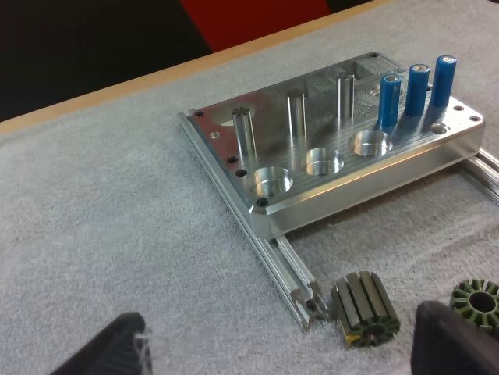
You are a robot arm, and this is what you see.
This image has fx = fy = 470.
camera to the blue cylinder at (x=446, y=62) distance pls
Roughly 17.3 in
